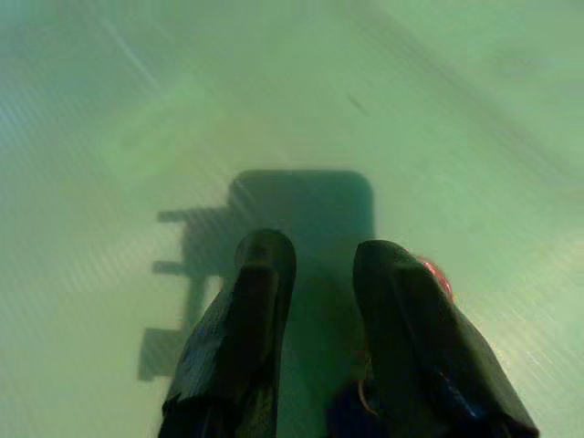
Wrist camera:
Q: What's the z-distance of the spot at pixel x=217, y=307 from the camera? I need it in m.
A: 0.079m
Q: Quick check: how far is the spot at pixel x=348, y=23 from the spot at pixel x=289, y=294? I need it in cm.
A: 10.4cm
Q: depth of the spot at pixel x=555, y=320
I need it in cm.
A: 10.5cm
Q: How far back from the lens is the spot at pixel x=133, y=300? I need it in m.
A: 0.121m
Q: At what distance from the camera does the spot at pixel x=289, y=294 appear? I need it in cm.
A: 10.1cm
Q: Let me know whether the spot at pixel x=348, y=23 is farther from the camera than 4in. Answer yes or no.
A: Yes
